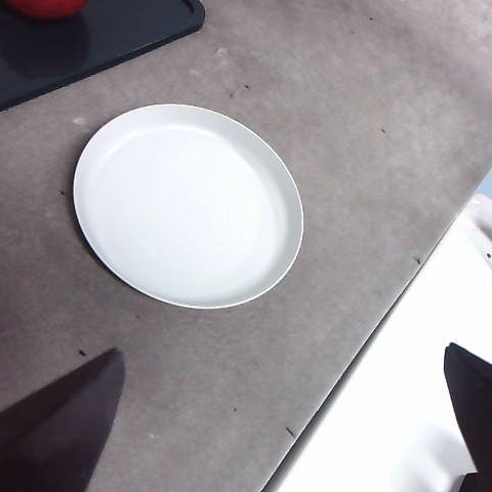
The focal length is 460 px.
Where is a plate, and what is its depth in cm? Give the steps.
Pixel: (189, 205)
Edge pixels: (82, 153), (294, 260)
Apparent size = √((294 - 82)² + (260 - 153)²) = 237 px
Physical size ≈ 18.8 cm
Depth = focal length · physical size / apparent size = 460 · 18.8 / 237 = 36.5 cm
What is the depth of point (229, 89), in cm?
46.8
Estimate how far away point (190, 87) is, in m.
0.448
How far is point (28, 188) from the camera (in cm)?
34.4
